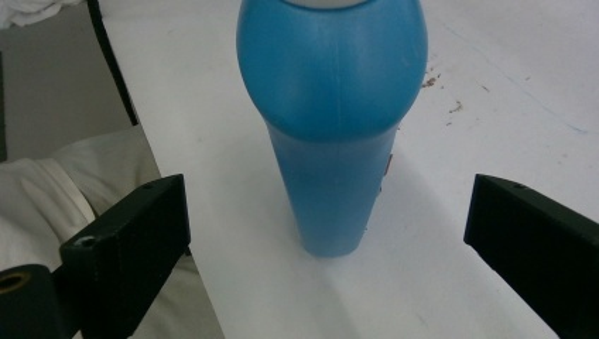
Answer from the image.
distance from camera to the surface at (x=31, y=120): 1122 mm
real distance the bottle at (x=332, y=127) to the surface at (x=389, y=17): 27 mm
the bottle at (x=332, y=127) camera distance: 74 mm
